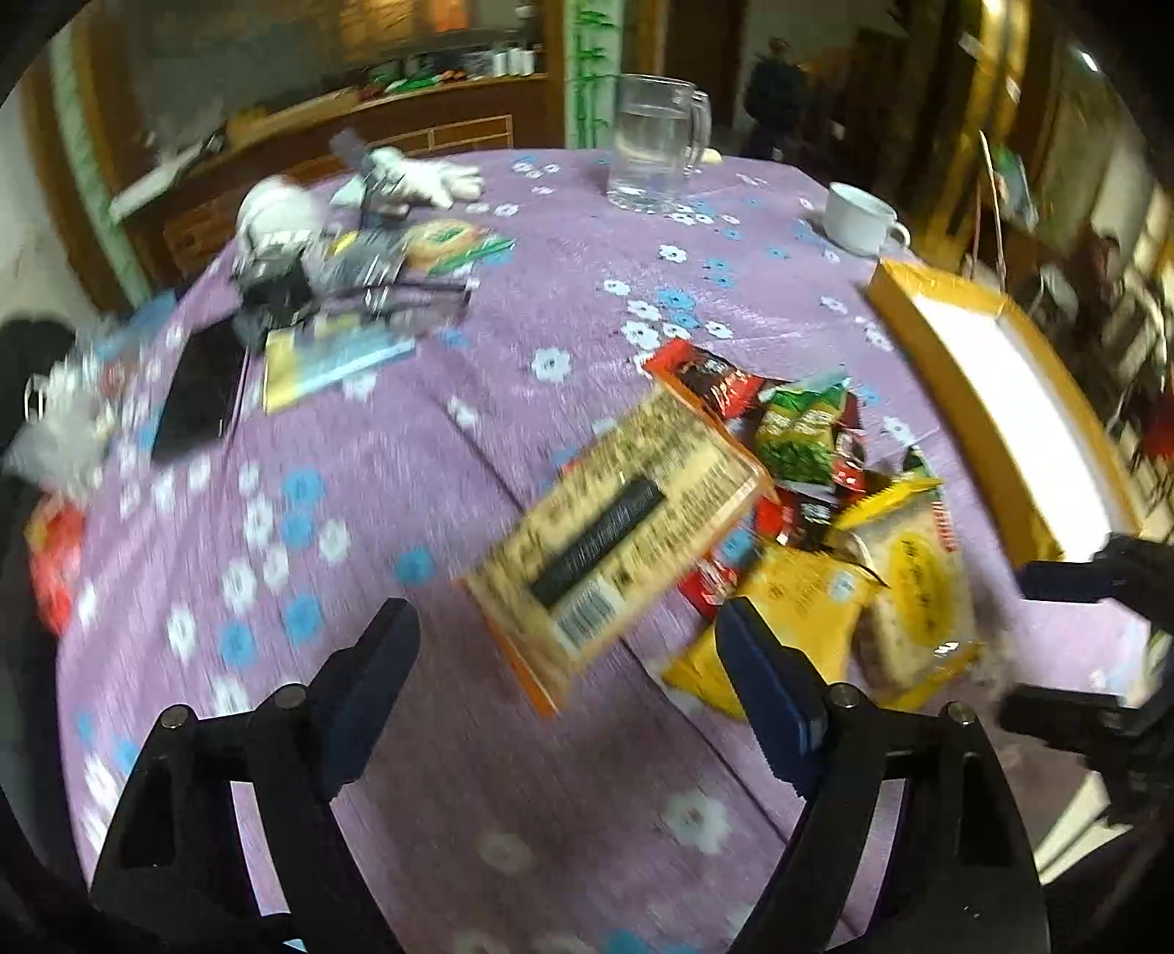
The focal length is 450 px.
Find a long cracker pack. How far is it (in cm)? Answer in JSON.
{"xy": [624, 528], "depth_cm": 15.8}
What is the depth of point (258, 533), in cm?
19.6
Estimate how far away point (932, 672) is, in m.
0.141
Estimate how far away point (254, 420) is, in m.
0.239
